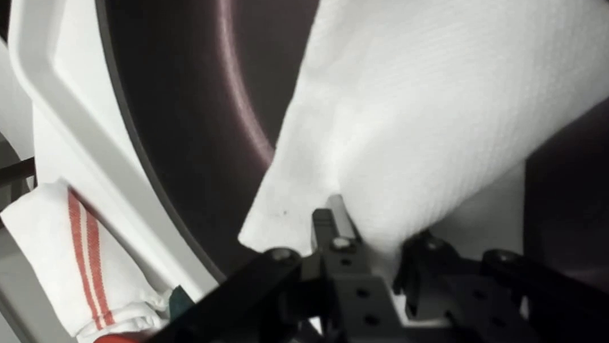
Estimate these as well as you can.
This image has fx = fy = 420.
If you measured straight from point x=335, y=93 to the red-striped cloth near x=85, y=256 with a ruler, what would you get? I get 31.0 cm.
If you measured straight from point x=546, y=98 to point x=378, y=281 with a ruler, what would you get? I get 6.7 cm.
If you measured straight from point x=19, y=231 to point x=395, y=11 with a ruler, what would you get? I get 42.5 cm.
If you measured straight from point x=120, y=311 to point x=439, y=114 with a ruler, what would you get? I get 32.4 cm.
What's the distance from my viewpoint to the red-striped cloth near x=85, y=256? About 36.1 cm.
